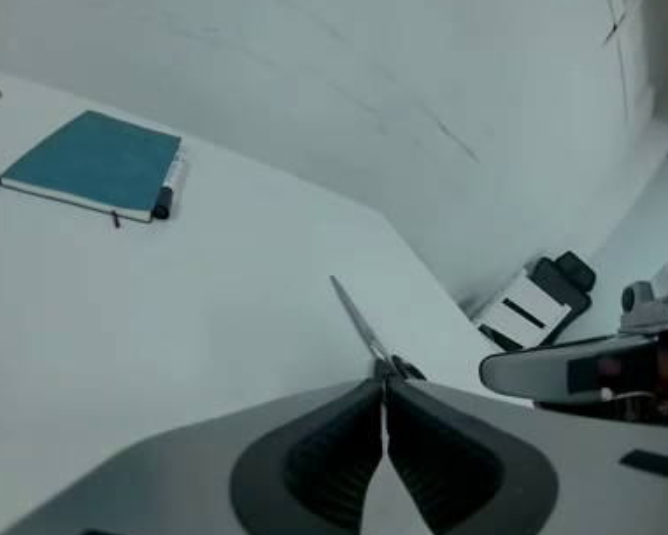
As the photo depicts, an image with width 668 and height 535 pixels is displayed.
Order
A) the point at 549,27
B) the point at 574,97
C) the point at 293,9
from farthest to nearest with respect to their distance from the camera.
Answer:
the point at 574,97 > the point at 549,27 > the point at 293,9

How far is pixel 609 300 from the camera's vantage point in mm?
1360

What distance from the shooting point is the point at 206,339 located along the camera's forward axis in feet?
0.59

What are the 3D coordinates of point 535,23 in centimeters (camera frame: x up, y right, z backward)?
(86.5, 67.3, -54.0)

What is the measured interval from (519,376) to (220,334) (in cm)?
20.1

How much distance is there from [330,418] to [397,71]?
0.81m

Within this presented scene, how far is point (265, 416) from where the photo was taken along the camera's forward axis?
7.6cm

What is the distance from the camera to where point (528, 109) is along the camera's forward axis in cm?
78.8

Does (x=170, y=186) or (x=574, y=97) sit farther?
(x=574, y=97)

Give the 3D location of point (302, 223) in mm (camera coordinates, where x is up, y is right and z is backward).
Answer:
(64, -47, -388)

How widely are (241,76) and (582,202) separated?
7.551 ft

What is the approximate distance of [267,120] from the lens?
1.982ft

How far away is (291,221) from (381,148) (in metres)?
0.52

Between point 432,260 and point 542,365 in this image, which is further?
point 432,260

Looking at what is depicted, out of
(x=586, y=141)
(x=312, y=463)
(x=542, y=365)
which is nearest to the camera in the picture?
(x=312, y=463)

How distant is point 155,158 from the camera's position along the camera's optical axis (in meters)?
0.28

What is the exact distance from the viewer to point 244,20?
1.438 feet

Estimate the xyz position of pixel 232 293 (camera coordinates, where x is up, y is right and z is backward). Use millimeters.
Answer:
(-22, -86, -222)

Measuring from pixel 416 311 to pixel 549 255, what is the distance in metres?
2.19

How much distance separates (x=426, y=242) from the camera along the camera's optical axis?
1100 millimetres

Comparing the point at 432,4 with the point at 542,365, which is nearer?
the point at 542,365

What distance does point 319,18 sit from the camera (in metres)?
0.47

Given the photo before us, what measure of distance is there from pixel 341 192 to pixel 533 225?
135.1cm
